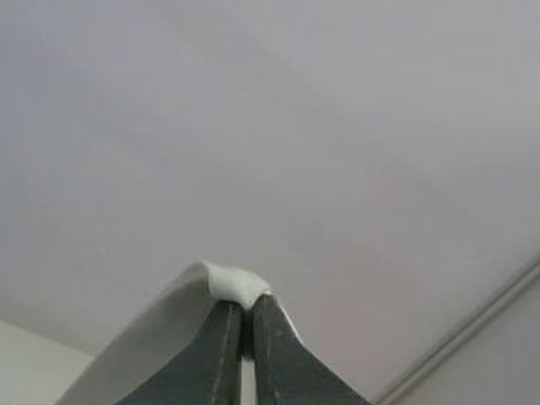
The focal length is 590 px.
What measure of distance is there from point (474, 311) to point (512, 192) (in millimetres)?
265

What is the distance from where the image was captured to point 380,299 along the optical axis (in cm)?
105.3

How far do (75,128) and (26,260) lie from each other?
222mm

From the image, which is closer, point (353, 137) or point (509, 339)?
point (353, 137)

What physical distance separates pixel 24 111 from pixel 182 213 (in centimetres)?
25.4

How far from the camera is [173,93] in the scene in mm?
757

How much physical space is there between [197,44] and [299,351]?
2.212 feet

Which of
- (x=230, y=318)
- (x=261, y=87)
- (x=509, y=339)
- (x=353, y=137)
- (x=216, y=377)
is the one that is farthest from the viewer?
(x=509, y=339)

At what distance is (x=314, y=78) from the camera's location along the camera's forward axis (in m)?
0.796

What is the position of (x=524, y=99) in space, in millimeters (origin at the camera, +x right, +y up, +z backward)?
(380, 153, -898)

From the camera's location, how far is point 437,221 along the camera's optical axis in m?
0.984

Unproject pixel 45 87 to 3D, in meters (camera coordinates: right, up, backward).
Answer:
(-0.273, 0.139, -0.715)

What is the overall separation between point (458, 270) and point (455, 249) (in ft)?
0.174

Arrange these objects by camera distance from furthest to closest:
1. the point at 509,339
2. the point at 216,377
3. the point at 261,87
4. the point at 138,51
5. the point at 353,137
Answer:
the point at 509,339
the point at 353,137
the point at 261,87
the point at 138,51
the point at 216,377

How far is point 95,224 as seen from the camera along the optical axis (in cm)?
83.0

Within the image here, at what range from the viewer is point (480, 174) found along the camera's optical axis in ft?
3.135

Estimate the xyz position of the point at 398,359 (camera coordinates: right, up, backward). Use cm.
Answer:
(25.4, -31.1, -115.6)

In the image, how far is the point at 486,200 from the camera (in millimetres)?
986

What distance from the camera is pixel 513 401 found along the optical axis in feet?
3.350

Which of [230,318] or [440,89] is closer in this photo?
[230,318]

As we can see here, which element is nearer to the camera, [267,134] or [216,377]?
[216,377]

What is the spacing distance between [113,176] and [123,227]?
8.5 centimetres

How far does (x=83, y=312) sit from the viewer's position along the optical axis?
35.76 inches
